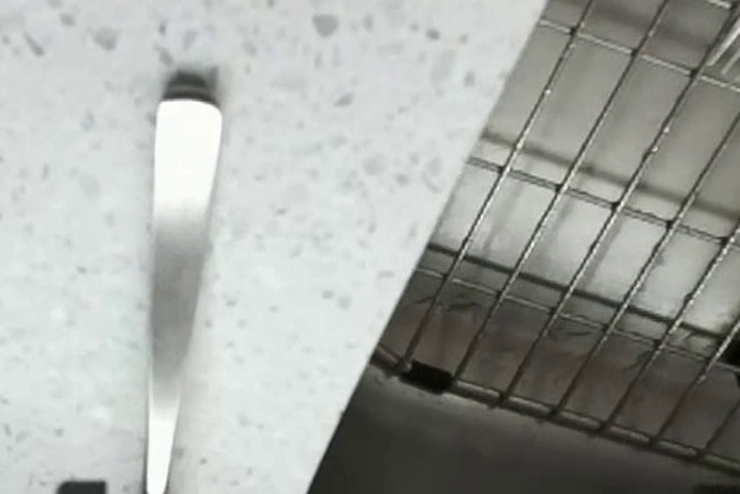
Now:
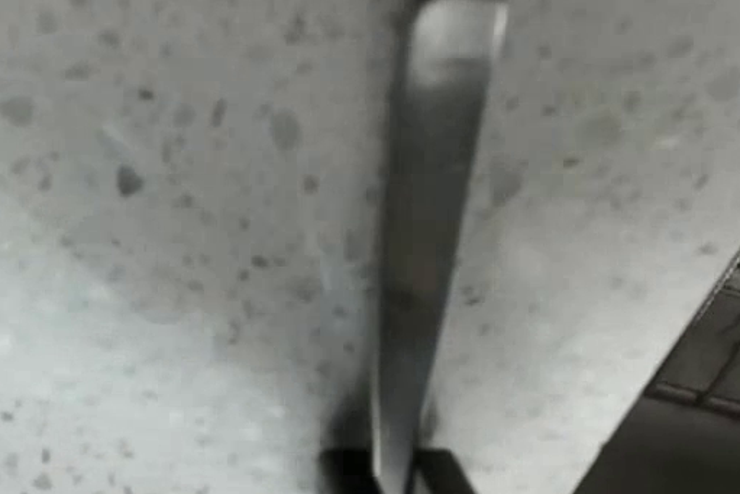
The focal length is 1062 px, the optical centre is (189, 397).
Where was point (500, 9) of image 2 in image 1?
[215, 112]
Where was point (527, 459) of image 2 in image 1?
[288, 422]
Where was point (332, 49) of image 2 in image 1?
[113, 135]
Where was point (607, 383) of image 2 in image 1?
[334, 365]
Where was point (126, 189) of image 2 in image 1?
out of view
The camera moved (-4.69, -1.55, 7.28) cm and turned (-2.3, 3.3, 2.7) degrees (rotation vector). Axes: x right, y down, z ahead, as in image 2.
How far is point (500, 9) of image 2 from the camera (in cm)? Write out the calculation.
Match in image 1: (215, 112)
Lens distortion: small
Corrected for the turn = (215, 112) rotated by (2.3, -3.3, -2.7) degrees = (139, 66)
Disparity in x = 139 - 500 = -361 px
Pixels from centre = 139 - 189 = -50 px
Depth = (focal length * move right - pixels from centre * move ahead) / disparity = (1062 * (-4.69) - (-50) * 7.28) / (-361) = (-4980.78 - (-364)) / (-361) = -4616.78 / (-361) = 12.8 cm
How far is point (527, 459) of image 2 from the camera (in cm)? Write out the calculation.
Match in image 1: (288, 422)
Lens distortion: small
Corrected for the turn = (288, 422) rotated by (2.3, -3.3, -2.7) degrees = (227, 376)
Disparity in x = 227 - 527 = -300 px
Pixels from centre = 227 - 189 = 38 px
Depth = (focal length * move right - pixels from centre * move ahead) / disparity = (1062 * (-4.69) - 38 * 7.28) / (-300) = (-4980.78 - 276.64) / (-300) = -5257.42 / (-300) = 17.5 cm
